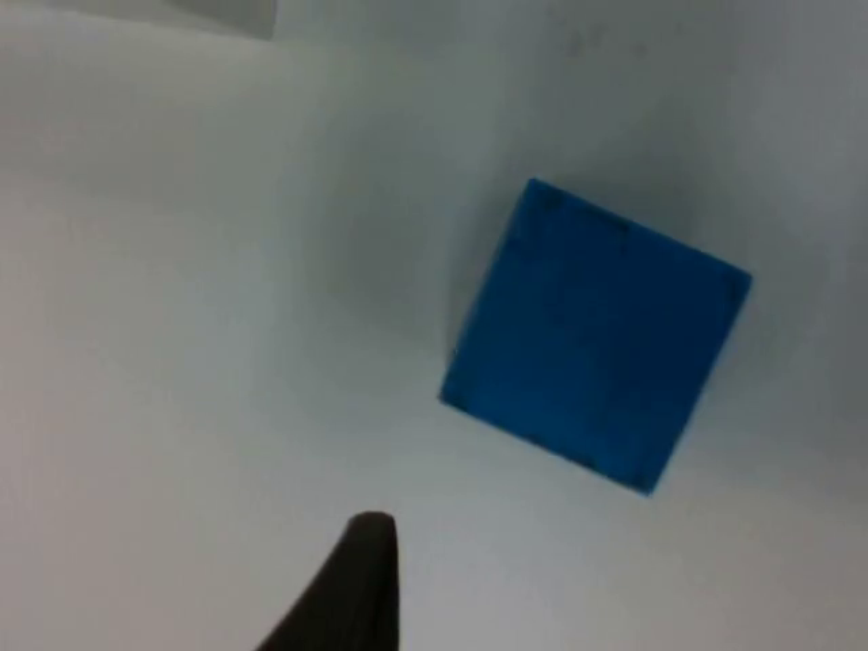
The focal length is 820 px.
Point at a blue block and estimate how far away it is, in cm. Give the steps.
Location: (601, 319)
Opposite edges: (482, 286), (701, 386)
Apparent span = √((701 − 482)² + (386 − 286)²) = 241 px
Physical span ≈ 4.8 cm
Distance from the camera = focal length × physical span ÷ apparent span = 820 × 4.8 ÷ 241 = 16.3 cm
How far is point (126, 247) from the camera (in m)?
0.22
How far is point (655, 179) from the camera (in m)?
0.21
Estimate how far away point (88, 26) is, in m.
0.22
